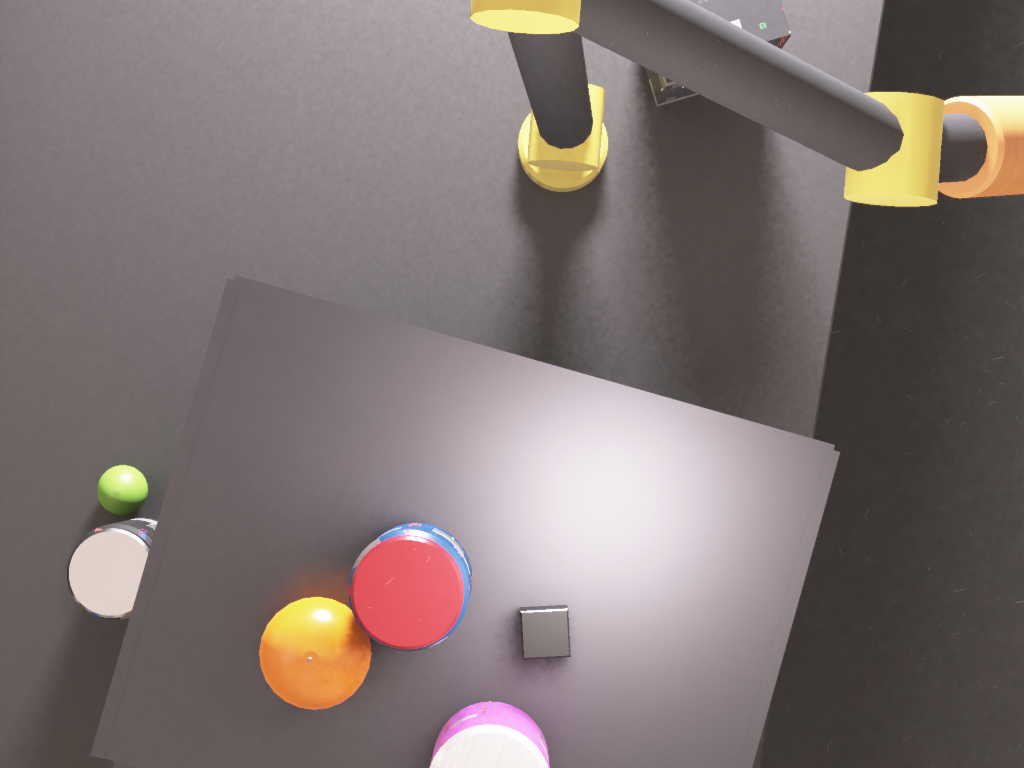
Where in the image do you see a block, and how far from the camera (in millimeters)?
(545, 632), 1248 millimeters

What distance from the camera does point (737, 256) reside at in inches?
68.17

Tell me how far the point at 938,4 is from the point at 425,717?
1410 mm

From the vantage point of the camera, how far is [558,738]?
1277 millimetres

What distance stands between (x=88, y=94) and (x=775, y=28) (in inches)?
23.84

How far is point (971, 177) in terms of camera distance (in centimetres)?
129.7

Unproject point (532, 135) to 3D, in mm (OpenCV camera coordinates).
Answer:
(17, -201, 1599)

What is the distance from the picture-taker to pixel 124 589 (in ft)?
5.175

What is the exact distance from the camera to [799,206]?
1733 millimetres

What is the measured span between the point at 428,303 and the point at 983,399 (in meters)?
0.904

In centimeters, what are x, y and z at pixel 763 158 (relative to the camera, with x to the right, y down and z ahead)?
(22.0, -19.8, 173.4)

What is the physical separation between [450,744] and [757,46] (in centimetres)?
44.7

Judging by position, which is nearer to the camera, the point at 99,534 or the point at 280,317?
the point at 280,317

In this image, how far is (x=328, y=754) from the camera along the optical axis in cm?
127.7

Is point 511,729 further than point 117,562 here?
No

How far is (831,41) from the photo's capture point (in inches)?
68.37

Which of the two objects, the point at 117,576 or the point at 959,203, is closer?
the point at 117,576

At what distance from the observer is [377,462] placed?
128.2 centimetres
